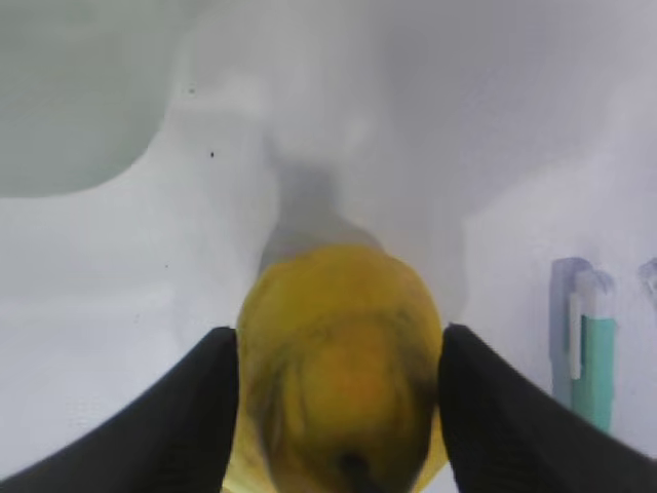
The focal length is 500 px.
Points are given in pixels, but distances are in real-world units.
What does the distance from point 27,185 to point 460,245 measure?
0.455 ft

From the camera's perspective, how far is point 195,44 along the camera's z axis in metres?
0.149

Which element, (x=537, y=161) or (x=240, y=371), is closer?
(x=240, y=371)

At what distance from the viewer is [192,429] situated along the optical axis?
0.087 meters

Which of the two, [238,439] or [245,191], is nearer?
[238,439]

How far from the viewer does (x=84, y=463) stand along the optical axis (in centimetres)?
6.8

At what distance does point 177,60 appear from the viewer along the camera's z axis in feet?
0.491

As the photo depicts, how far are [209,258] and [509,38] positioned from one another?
115mm

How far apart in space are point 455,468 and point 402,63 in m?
0.109

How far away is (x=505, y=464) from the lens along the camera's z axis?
0.080 meters

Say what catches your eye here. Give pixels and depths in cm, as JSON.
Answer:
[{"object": "pear", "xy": [339, 371], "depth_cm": 10.1}]

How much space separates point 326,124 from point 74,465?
114 millimetres

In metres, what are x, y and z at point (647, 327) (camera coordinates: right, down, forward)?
(0.110, 0.033, 0.176)

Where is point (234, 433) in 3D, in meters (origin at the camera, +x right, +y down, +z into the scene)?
(-0.022, 0.047, 0.116)

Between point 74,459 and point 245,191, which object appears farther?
point 245,191

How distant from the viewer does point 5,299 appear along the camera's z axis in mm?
168

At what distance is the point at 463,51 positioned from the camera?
0.151m

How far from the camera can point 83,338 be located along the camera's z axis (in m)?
0.173
